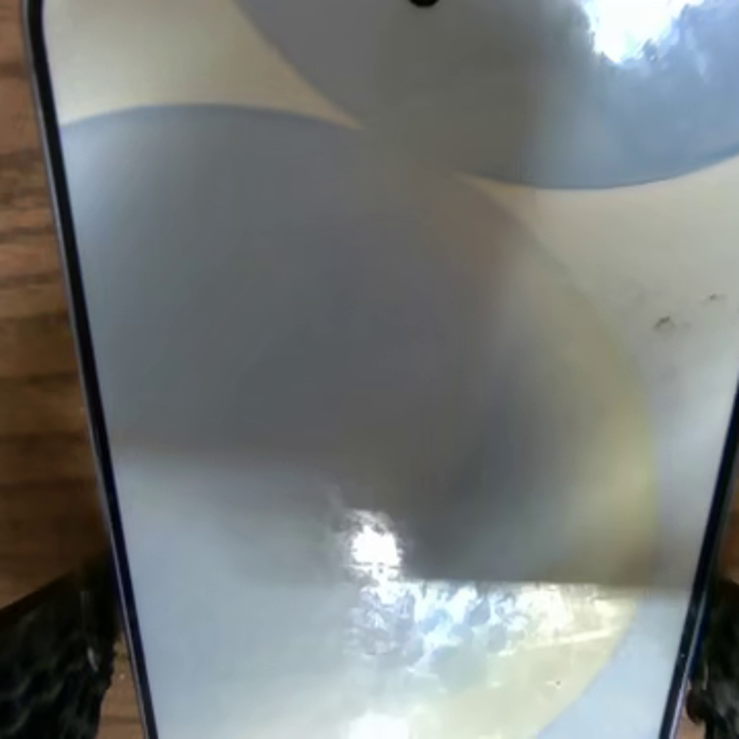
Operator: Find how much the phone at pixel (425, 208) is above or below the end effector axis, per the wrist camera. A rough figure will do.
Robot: 0.06m up.
